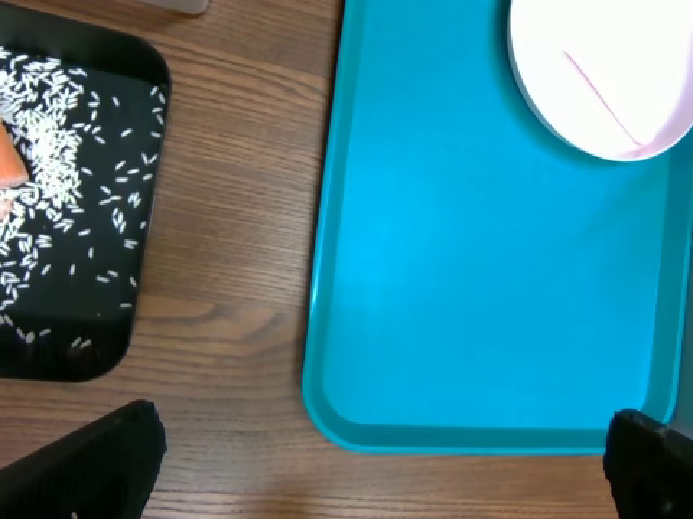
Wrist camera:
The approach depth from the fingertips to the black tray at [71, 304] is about 16 centimeters.
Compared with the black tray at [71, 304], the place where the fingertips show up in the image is lower.
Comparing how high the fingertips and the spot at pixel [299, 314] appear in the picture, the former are lower.
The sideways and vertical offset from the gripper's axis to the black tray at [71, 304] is 18 centimeters left and 7 centimeters down.
